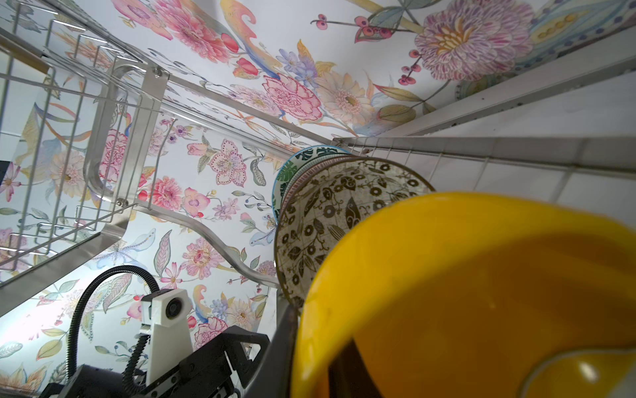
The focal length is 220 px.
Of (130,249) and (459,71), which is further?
(130,249)

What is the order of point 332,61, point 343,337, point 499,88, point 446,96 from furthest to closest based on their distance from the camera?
point 332,61
point 446,96
point 499,88
point 343,337

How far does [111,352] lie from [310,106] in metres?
1.065

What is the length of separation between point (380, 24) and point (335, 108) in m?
0.197

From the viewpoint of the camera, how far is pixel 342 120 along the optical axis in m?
0.445

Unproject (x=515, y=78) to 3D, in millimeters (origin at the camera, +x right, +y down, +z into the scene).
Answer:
(181, -90, 194)

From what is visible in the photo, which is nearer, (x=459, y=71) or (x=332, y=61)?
(x=459, y=71)

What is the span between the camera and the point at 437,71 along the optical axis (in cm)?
23.9

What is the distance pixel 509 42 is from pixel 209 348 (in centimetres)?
42.2

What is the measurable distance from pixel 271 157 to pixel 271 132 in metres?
0.176

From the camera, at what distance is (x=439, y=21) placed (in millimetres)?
192

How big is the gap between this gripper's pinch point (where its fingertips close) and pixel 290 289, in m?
0.059

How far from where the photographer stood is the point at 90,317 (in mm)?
785

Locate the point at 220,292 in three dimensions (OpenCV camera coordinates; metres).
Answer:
(-0.351, 0.382, 0.878)

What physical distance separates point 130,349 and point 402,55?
1.169 meters

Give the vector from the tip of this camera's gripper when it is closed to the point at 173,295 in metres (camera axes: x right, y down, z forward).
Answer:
(-0.158, 0.066, 0.164)

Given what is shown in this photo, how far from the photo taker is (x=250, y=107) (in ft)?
1.878

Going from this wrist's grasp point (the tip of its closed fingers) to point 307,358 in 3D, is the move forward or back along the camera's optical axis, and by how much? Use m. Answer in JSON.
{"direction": "back", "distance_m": 0.034}

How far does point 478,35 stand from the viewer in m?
0.189

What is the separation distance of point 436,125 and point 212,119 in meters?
0.780

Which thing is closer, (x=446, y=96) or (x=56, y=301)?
(x=446, y=96)

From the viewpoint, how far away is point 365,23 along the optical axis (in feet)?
0.733

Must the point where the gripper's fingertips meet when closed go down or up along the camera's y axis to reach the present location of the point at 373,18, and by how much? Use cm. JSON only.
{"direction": "up", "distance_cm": 20.4}

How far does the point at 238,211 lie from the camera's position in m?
0.885

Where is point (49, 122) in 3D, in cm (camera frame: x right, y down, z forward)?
(-87.8, -20.7, 74.8)

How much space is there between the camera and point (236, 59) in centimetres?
38.4

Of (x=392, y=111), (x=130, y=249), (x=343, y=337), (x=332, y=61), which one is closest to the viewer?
(x=343, y=337)
